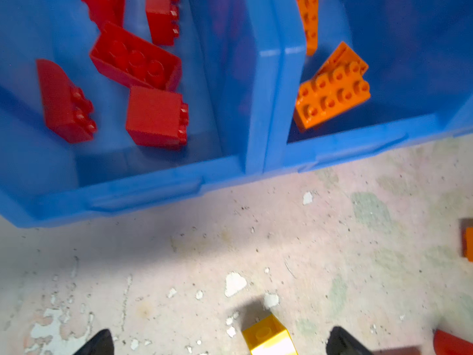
How far to the left or right of where the gripper is pointing is the yellow brick at (268, 338)?
3.5 cm to the right
What's the horizontal offset of the orange brick at (338, 89) from the tool tip in this view?
9.4 cm to the right
State the up/down offset of the yellow brick at (268, 338) from the gripper's pointing line in the end effector's frame.
6.7 cm down
In the gripper's own coordinates, how far up or down is the orange brick at (338, 89) from its approach axis?
8.6 cm up
Looking at this photo, what's the depth of the orange brick at (338, 89)?
17.5 cm
